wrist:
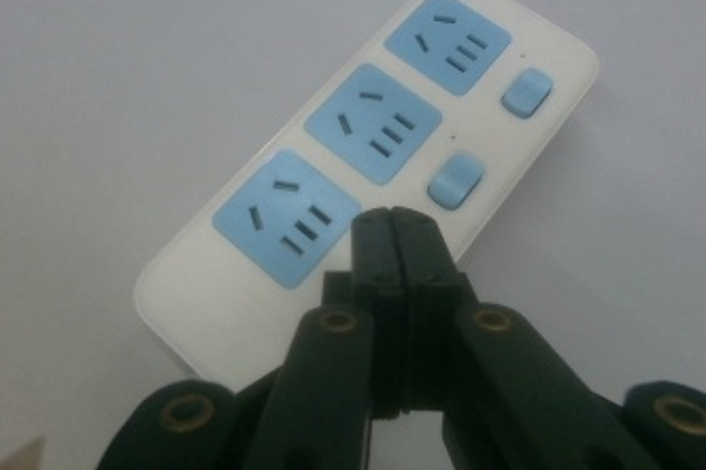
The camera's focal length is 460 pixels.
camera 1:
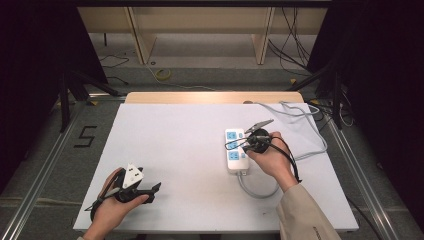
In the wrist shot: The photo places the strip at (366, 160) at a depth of 5.8 inches.
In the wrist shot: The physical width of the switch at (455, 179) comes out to 0.5 inches.
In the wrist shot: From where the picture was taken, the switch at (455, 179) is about 5.7 inches away.
